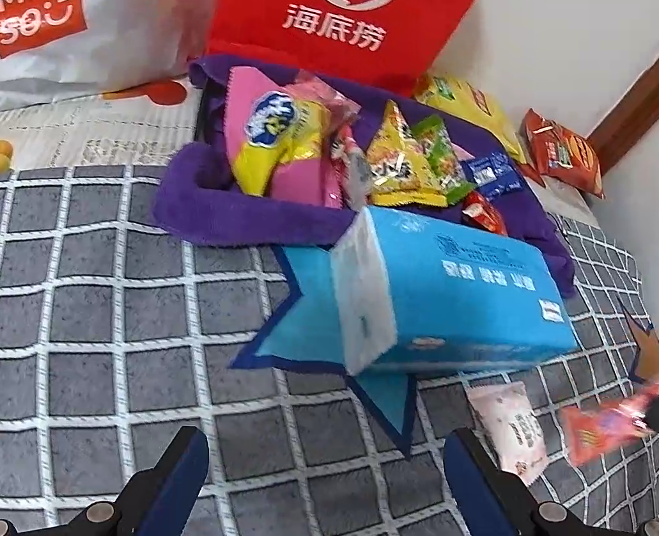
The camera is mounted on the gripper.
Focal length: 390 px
[request] i need the depth for the surface at (91, 108)
[reply] 0.282 m
[request] From the camera's point of view, is the surface at (483, 236) more than 0.18 m away? Reply YES or NO.
[reply] YES
[request] The surface at (494, 220) from the surface at (82, 519), distance?
[reply] 0.344 m
[request] Who's closer to the camera, the surface at (119, 149) or the surface at (82, 519)?
[reply] The surface at (82, 519)
[request] From the camera, how far is the surface at (454, 256)?
[reply] 0.220 m
[request] Which is farther out, the surface at (300, 517) or the surface at (494, 220)?
[reply] The surface at (494, 220)
